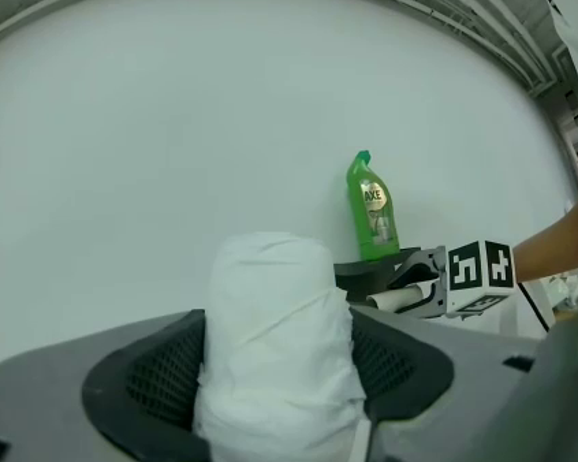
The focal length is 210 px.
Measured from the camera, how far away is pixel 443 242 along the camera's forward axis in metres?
0.502

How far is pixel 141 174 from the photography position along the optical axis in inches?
13.89

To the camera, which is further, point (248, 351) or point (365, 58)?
point (365, 58)

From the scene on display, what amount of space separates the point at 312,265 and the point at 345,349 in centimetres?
4.6

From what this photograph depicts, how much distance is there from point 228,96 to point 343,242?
43.9cm

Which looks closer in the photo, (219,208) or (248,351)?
(248,351)

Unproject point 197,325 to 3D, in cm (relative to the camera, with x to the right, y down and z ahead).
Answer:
(-4.7, 5.1, 9.9)

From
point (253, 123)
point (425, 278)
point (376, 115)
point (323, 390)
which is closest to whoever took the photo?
point (323, 390)

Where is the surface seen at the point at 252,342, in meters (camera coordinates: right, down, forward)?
(-0.016, 0.050, 0.086)

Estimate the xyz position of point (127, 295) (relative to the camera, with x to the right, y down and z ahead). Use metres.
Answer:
(-0.297, 0.130, 0.316)

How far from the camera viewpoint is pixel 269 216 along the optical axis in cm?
40.2

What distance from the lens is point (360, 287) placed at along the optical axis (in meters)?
0.416

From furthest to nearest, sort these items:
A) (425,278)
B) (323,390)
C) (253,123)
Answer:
(253,123) > (425,278) > (323,390)

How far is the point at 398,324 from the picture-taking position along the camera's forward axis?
84mm

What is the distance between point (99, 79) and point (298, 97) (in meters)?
0.587

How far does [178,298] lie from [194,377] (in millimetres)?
295

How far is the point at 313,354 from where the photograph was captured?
0.085 m

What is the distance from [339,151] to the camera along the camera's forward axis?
46.7 cm

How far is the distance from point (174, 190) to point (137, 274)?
6.97 inches

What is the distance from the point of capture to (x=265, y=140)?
42.7 centimetres

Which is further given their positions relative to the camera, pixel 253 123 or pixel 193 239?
pixel 253 123

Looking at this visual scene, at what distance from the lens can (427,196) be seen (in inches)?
20.21

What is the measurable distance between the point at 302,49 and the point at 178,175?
56.2 centimetres
